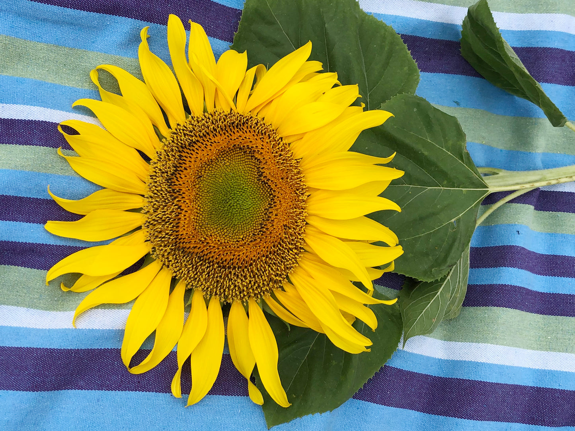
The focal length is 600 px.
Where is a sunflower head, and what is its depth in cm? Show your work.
Position in the image: (227, 207)
Edges: (143, 29), (287, 402)
Size in the image = sqrt((287 - 143)**2 + (402 - 29)**2) = 400 px
Actual size ~ 21.7 cm
Distance = focal length * actual size / size in the image = 600 * 21.7 / 400 = 32.5 cm
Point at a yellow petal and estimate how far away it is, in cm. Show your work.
Position in the image: (191, 336)
Edges: (174, 395), (201, 291)
Size in the image = sqrt((201 - 174)**2 + (395 - 291)**2) = 107 px
Actual size ~ 6.0 cm
Distance = focal length * actual size / size in the image = 600 * 6.0 / 107 = 33.6 cm
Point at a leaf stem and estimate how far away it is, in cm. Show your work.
Position in the image: (501, 203)
Edges: (475, 224), (536, 187)
Size in the image = sqrt((536 - 475)**2 + (224 - 187)**2) = 71 px
Actual size ~ 4.8 cm
Distance = focal length * actual size / size in the image = 600 * 4.8 / 71 = 40.6 cm
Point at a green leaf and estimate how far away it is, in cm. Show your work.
Position in the image: (427, 185)
Edges: (410, 96), (443, 275)
Size in the image = sqrt((443 - 410)**2 + (275 - 96)**2) = 182 px
Actual size ~ 10.8 cm
Distance = focal length * actual size / size in the image = 600 * 10.8 / 182 = 35.6 cm
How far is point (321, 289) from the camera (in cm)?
32.5
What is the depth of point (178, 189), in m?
0.323
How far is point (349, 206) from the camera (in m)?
0.316
